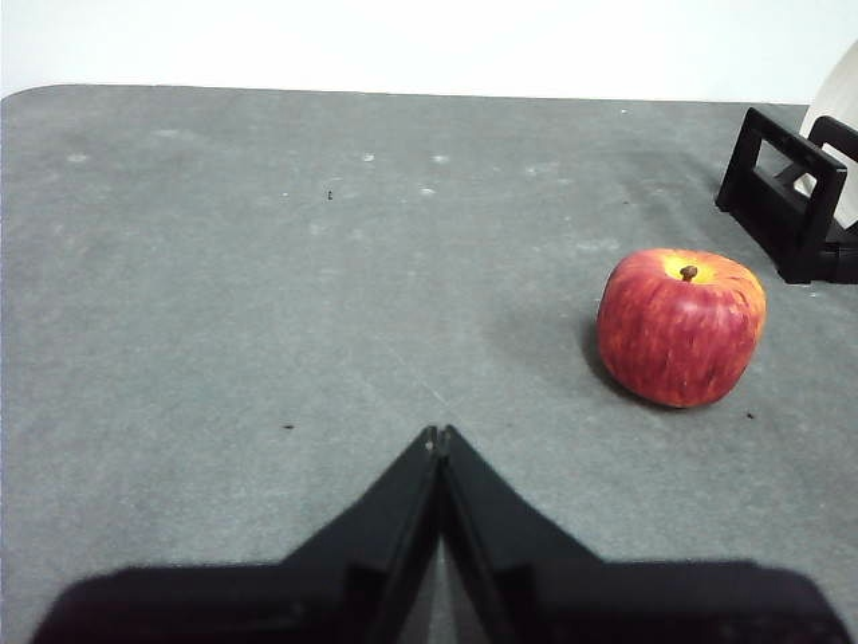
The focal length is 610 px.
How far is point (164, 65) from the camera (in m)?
0.663
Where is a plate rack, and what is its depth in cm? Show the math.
Location: (792, 196)
Opposite edges: (786, 129), (786, 282)
Size in the image = 282 - 129 = 153 px
Physical size ≈ 10.2 cm
Depth = focal length × physical size / size in the image = 610 × 10.2 / 153 = 40.7 cm
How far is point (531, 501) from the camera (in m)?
0.249
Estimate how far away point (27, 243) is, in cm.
39.1
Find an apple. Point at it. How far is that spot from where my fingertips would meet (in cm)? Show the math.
Where the fingertips would meet: pixel (438, 445), depth ≈ 13.3 cm
Apple: pixel (681, 328), depth ≈ 26.1 cm
Forward = object depth - fingertip depth = 26.1 - 13.3 = 12.8 cm
Right of the fingertips ≈ 10.4 cm
Down from the fingertips ≈ -2.5 cm
Distance = √(forward² + right² + down²) = √(12.8² + 10.4² + (-2.5)²) = 16.7 cm
